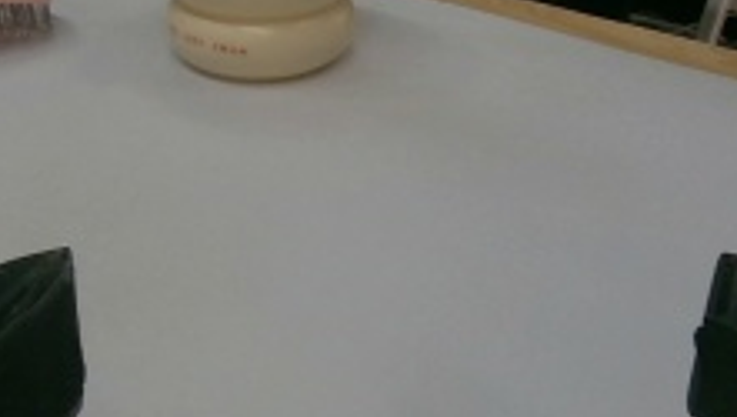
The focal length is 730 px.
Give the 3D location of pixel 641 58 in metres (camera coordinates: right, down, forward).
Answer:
(0.152, -0.083, 0.424)

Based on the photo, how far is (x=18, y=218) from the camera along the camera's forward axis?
0.894ft

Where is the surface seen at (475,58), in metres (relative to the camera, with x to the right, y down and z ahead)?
(0.058, -0.083, 0.415)

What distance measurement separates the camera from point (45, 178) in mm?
295

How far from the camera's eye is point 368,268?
259mm

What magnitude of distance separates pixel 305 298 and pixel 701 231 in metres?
0.16

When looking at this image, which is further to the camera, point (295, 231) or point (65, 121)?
point (65, 121)

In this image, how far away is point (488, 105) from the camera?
14.46 inches

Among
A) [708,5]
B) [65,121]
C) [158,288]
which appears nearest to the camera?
[158,288]

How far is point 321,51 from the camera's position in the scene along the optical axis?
0.38 meters

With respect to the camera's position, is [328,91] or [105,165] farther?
[328,91]

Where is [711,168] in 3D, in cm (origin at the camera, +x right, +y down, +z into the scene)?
(14.7, -1.7, 32.6)

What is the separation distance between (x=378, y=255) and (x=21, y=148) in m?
0.17

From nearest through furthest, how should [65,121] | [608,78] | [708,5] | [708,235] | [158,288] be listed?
[158,288], [708,235], [65,121], [608,78], [708,5]

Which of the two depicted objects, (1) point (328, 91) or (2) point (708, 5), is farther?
(2) point (708, 5)

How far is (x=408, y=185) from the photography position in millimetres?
305

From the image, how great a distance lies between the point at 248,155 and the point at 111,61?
5.01 inches

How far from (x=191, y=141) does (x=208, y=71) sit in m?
0.07

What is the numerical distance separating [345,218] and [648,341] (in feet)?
0.38

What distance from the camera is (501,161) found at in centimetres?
32.4

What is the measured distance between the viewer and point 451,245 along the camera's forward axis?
0.895 feet

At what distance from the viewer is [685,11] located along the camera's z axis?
1770mm

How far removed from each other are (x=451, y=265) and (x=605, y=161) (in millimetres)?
106
